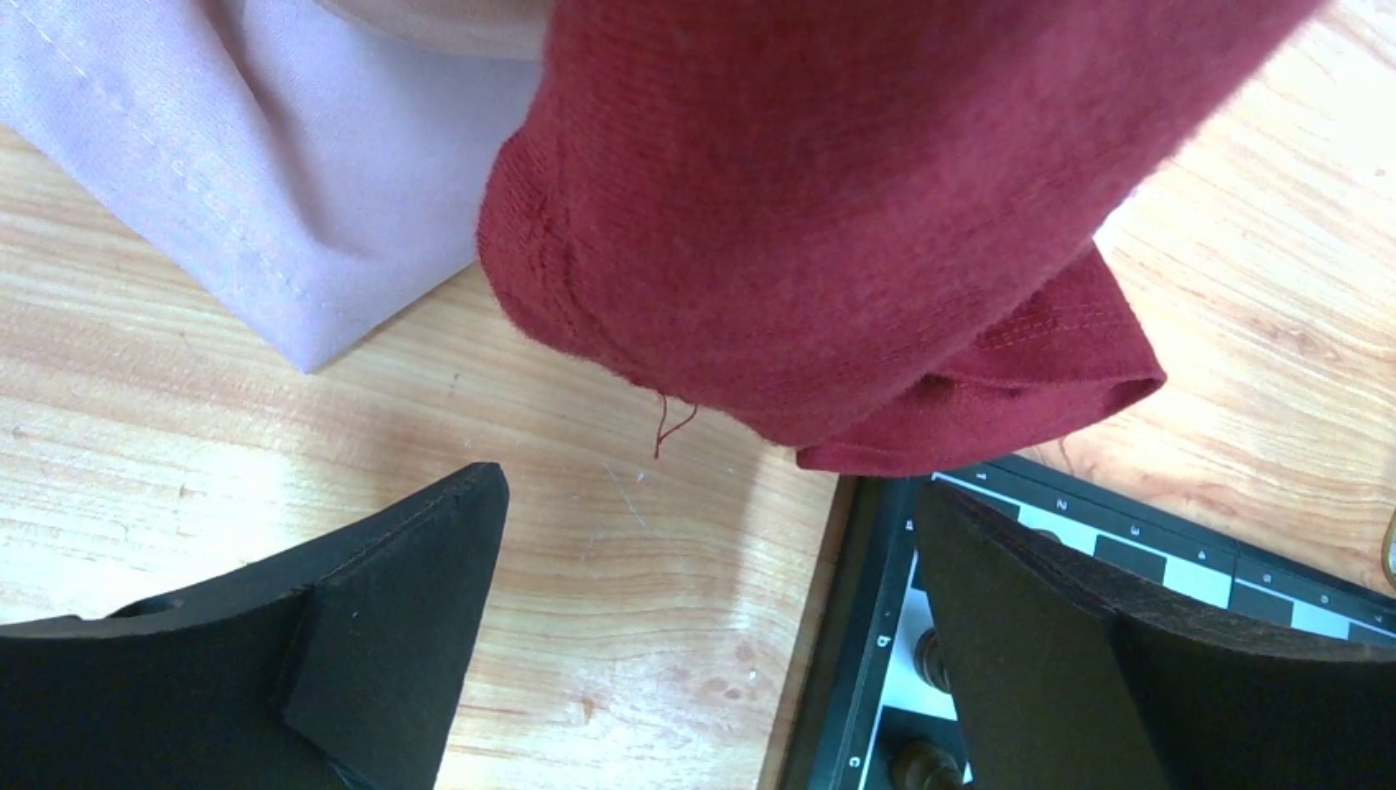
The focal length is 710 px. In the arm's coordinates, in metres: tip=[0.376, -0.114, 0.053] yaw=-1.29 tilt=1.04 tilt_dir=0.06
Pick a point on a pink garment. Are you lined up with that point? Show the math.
Pink garment: at (279, 139)
Spot straight below the gripper: (654, 490)
Gap right in the picture: about -0.088 m
Gap up in the picture: about 0.069 m
Picture right, in the arm's axes = (cos(yaw), sin(yaw)) = (cos(-1.29), sin(-1.29)) = (0.277, -0.961)
Picture up, in the arm's axes = (-sin(yaw), cos(yaw)) = (0.961, 0.277)
Move = gap right * picture right + gap up * picture up = -0.088 * (0.277, -0.961) + 0.069 * (0.961, 0.277) = (0.042, 0.104) m
New position = tip + move = (0.376, -0.114) + (0.042, 0.104) = (0.418, -0.010) m
Distance to move = sqrt(0.042^2 + 0.104^2) = 0.112 m
Lined up (within 0.02 m)? 0.112 >= 0.02, so no
